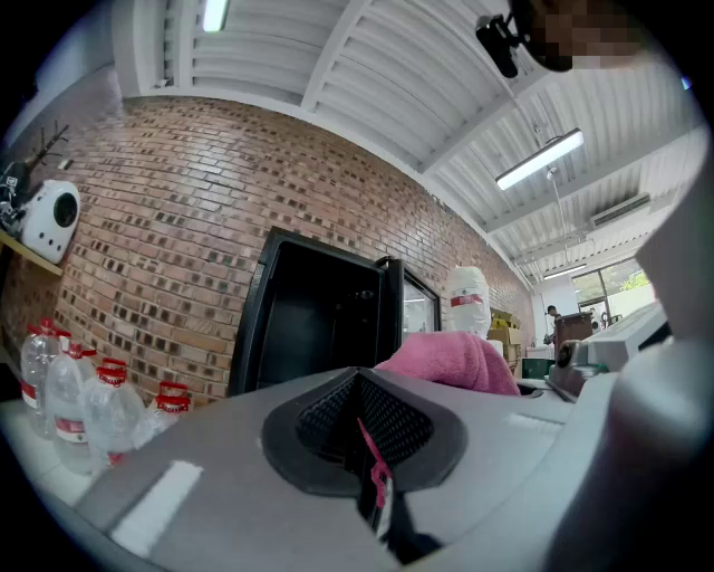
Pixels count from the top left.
the cloth at <446, 360> depth from viewpoint: 3.8 inches
farther from camera (the spot at <408, 325> vs the spot at <414, 391>): the spot at <408, 325>
the spot at <474, 358> distance to camera: 3.9 inches
the spot at <205, 302> range from camera: 21.7 inches
dist the spot at <474, 358> to the cloth at <446, 360>: 1.0 inches
the spot at <435, 374> depth from viewpoint: 3.6 inches
estimated depth of the spot at <396, 277>: 18.9 inches
viewer distance to the spot at <259, 274>: 14.0 inches
